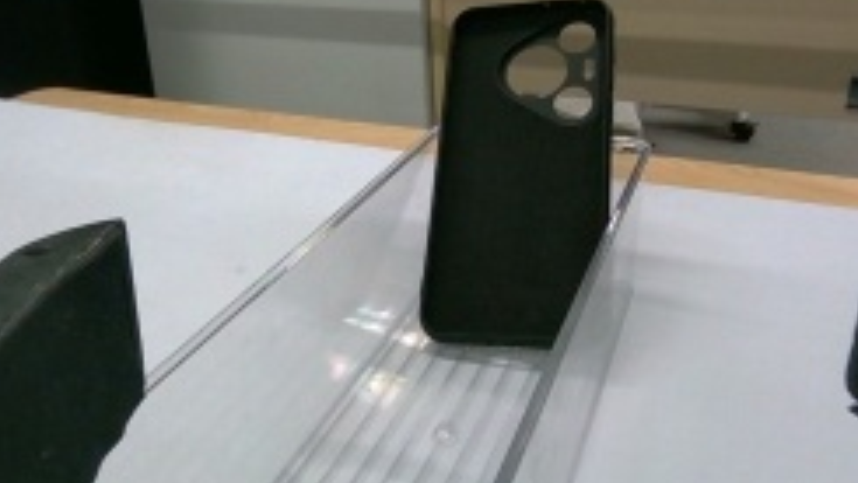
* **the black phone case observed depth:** 34.0 cm.
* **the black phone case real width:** 7.7 cm.
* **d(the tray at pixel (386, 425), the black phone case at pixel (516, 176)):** 12.4 cm.
